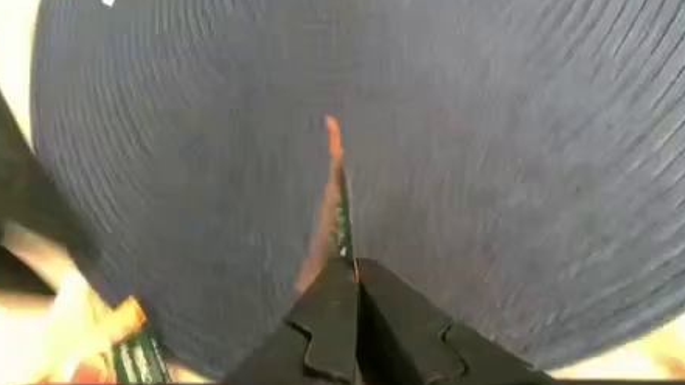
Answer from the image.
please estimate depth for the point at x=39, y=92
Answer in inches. approximately 10.3 inches
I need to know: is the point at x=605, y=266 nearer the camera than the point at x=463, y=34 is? yep
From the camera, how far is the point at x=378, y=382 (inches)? approximately 3.2 inches
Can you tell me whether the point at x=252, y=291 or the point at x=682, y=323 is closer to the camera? the point at x=682, y=323
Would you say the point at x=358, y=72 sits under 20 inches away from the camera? yep
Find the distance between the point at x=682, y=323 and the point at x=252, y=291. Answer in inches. approximately 5.4 inches
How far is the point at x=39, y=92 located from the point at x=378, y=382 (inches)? approximately 10.3 inches
